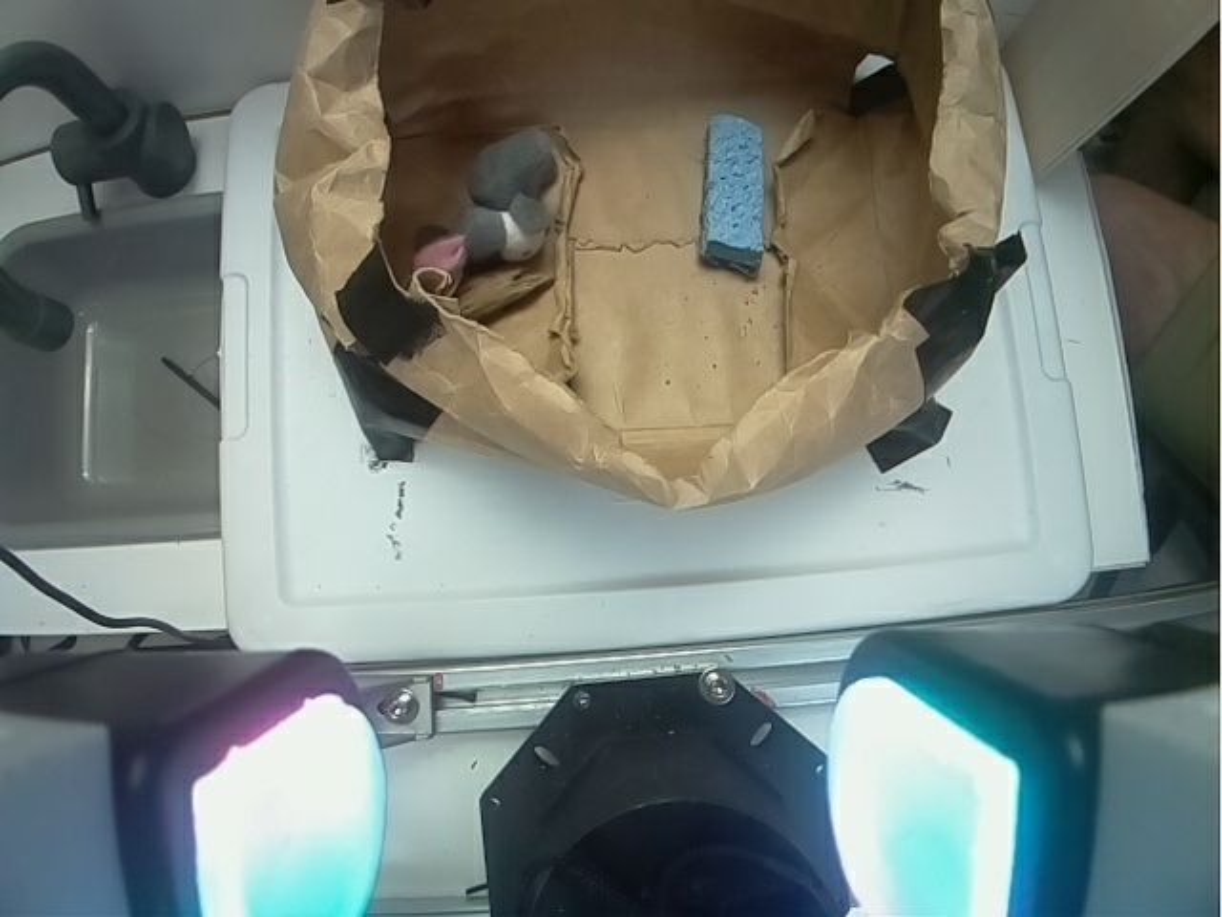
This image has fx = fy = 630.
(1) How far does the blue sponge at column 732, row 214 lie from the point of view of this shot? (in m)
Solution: 0.276
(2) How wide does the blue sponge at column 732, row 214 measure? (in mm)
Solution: 26
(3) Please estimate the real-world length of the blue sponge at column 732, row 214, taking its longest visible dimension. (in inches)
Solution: 2.7
